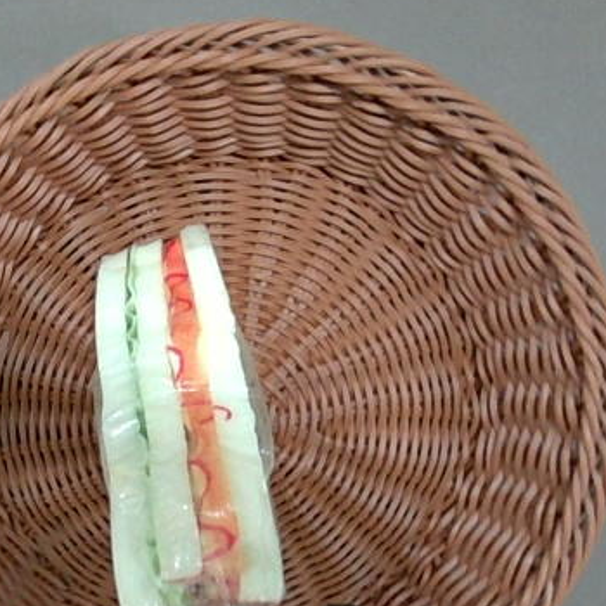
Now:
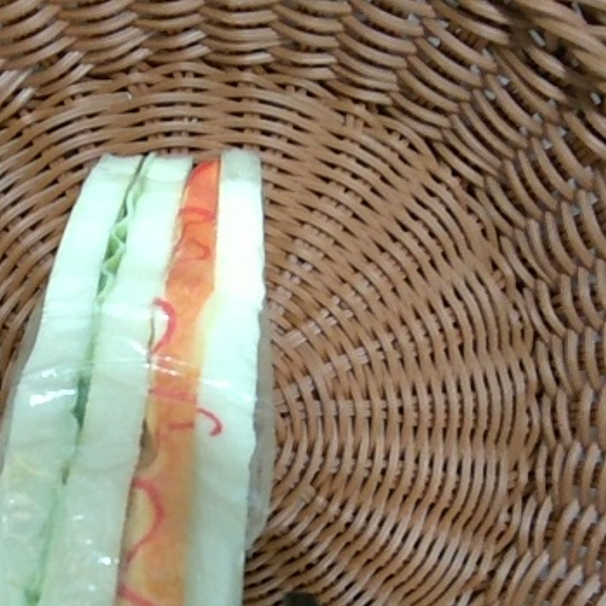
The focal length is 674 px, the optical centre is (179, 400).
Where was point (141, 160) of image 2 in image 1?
[127, 253]
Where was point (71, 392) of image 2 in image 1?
[135, 421]
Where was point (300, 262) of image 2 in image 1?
[259, 279]
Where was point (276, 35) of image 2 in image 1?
[190, 137]
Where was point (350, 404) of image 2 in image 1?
[325, 367]
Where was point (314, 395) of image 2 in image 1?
[297, 368]
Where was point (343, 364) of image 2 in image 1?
[311, 341]
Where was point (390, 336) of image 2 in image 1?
[339, 310]
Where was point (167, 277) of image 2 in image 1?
[169, 330]
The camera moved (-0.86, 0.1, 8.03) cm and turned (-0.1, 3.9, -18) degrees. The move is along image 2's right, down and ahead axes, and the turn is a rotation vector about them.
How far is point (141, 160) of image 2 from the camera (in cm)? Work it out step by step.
In image 1: (127, 253)
Lens distortion: small
Corrected for the turn = (127, 253) rotated by (0.1, -3.9, 18) degrees = (130, 235)
Parallax in y = 235 − 160 = 75 px
Pixels from centre = 235 − 400 = -165 px
Depth = (focal length × move down − pixels from centre × move ahead) ÷ parallax = (674 × 0.1 − (-165) × 8.03) ÷ 75 = (67.4 − (-1324.95)) ÷ 75 = 1392.35 ÷ 75 = 18.6 cm
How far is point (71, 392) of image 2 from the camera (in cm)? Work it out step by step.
In image 1: (135, 421)
Lens distortion: small
Corrected for the turn = (135, 421) rotated by (0.1, -3.9, 18) degrees = (85, 398)
Parallax in x = 85 − 71 = 14 px
Pixels from centre = 85 − 179 = -94 px
Depth = (focal length × move right − pixels from centre × move ahead) ÷ parallax = (674 × (-0.86) − (-94) × 8.03) ÷ 14 = (-579.64 − (-754.82)) ÷ 14 = 175.18 ÷ 14 = 12.5 cm
